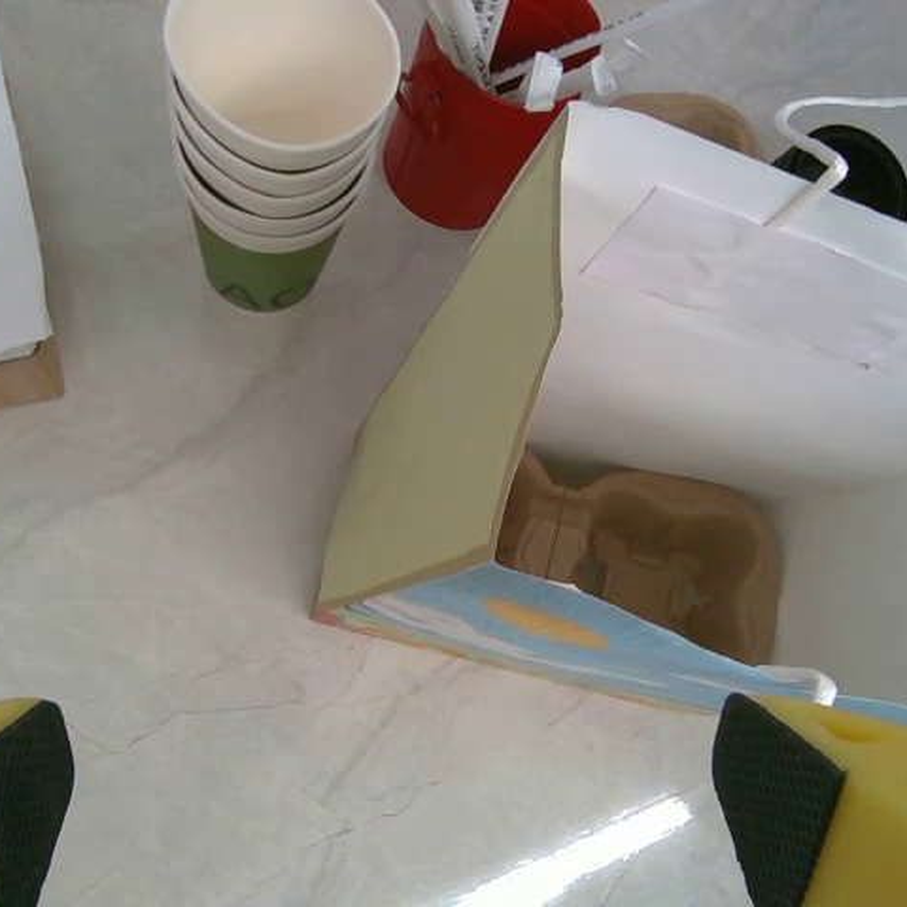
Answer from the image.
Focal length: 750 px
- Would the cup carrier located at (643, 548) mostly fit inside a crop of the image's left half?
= no
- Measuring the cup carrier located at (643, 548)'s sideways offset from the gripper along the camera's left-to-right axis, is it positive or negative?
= positive
